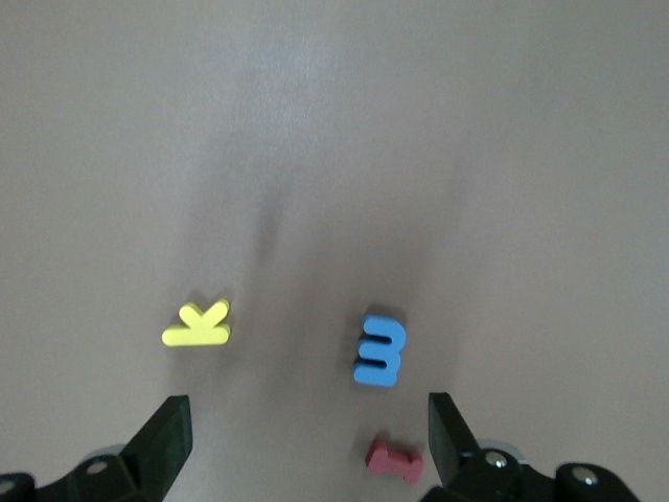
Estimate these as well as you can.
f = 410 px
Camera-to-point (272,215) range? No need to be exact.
8 inches

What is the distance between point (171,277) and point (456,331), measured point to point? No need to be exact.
6 inches

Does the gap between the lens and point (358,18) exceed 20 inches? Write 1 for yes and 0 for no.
0

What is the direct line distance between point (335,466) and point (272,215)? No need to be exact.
6 inches

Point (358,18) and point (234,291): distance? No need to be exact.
6 inches

